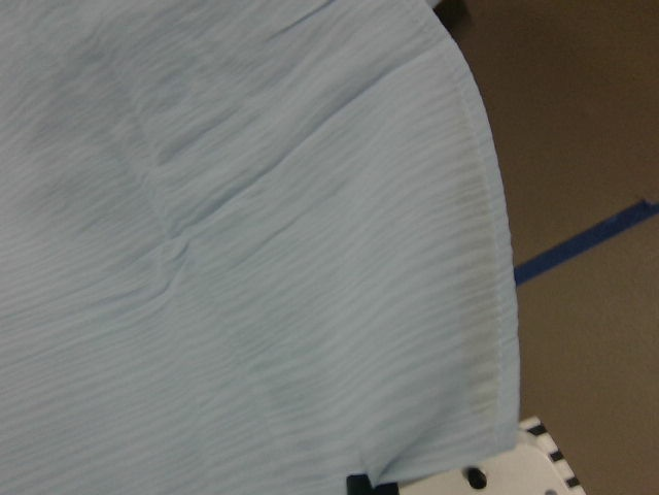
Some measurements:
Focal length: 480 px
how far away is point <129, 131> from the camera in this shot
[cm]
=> Looks like 26.8 cm.
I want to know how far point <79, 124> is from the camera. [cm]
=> It's about 27.4 cm away.
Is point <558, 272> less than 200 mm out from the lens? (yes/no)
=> No
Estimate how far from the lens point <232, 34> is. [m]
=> It's about 0.249 m away.
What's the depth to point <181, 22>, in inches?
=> Roughly 9.9 in from the viewpoint.
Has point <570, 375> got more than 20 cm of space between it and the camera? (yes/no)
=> Yes
